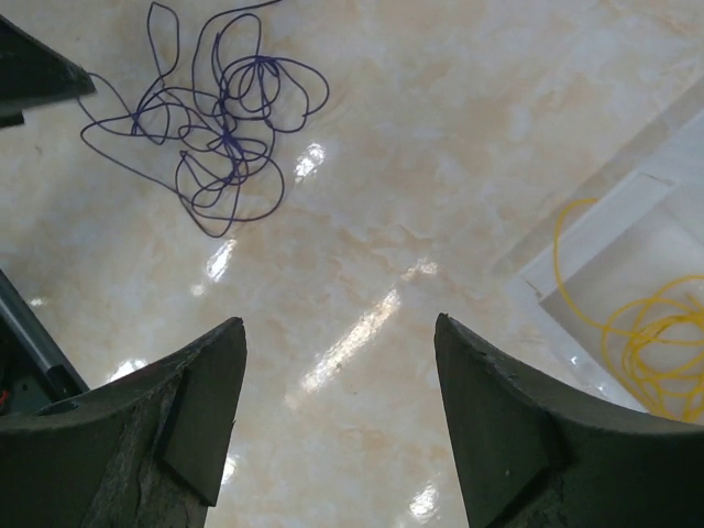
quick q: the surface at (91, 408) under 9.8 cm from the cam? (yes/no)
Yes
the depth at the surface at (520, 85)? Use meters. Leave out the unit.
0.297
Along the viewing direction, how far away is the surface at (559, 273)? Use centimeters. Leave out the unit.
25.4
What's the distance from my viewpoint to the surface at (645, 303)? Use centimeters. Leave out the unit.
27.6
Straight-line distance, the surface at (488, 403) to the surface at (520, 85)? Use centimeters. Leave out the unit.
27.1
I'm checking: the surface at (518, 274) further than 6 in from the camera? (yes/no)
Yes
